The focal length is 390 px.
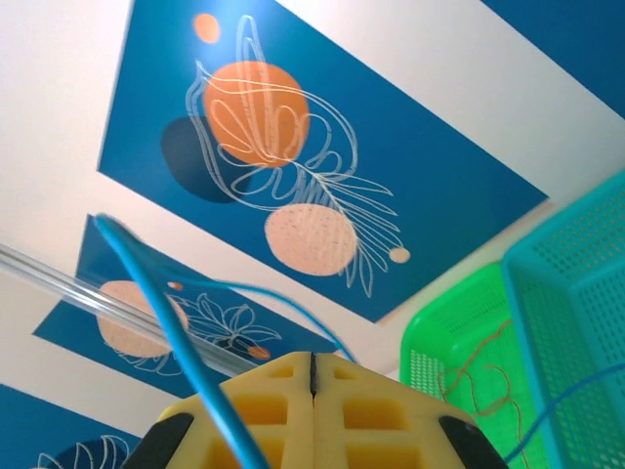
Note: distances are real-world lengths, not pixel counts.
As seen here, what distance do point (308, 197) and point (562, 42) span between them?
38.2 cm

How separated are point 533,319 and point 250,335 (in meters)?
0.633

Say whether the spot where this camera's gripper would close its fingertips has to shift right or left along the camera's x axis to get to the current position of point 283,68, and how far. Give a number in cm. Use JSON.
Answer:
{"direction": "left", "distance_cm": 3.6}

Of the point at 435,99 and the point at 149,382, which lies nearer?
the point at 435,99

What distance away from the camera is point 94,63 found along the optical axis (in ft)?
1.792

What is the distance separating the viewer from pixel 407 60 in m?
0.462

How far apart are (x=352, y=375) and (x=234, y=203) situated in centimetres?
61.0

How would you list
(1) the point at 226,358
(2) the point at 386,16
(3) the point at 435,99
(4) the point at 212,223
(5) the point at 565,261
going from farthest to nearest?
1. (1) the point at 226,358
2. (4) the point at 212,223
3. (5) the point at 565,261
4. (3) the point at 435,99
5. (2) the point at 386,16

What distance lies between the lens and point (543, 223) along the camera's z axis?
1.832 feet

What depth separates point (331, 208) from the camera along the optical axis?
63.4 centimetres

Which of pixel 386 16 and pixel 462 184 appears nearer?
pixel 386 16

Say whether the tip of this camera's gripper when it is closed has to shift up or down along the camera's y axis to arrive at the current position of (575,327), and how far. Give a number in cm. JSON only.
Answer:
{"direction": "down", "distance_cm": 9.7}

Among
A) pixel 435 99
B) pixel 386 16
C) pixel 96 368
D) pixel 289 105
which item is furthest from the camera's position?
pixel 96 368

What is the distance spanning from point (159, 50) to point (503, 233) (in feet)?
1.870

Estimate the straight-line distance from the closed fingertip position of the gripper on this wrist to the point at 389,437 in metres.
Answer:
0.037

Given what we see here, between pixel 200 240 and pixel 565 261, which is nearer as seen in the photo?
pixel 565 261

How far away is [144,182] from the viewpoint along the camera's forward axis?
2.219ft

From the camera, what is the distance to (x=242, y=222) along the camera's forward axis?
27.32 inches

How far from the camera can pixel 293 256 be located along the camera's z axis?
72.7 cm

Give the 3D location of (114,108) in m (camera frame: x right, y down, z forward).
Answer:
(-0.303, -0.194, 0.590)

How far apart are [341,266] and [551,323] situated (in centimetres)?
34.2

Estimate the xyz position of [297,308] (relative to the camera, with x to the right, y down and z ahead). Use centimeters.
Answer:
(-2.8, 15.3, 80.1)

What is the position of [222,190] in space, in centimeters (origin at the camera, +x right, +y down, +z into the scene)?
(-15.0, -7.6, 65.3)

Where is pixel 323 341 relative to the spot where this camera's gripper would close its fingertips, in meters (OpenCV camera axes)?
(0.029, 0.215, 0.799)

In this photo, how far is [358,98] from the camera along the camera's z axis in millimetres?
505

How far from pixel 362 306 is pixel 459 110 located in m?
0.431

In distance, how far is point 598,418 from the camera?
1.425 ft
